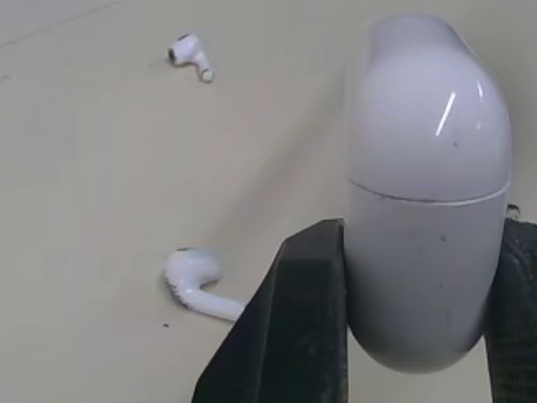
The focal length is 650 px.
Before I do anything, I need to know how wide the smooth case is.
Answer: 18 mm.
Please report the distance between the lens and the smooth case.
(A) 71 mm
(B) 50 mm
(C) 147 mm
(D) 102 mm
Answer: A
Please estimate the real-world length of the smooth case, taking its longest visible dimension.
(A) 25 mm
(B) 81 mm
(C) 147 mm
(D) 45 mm
Answer: D
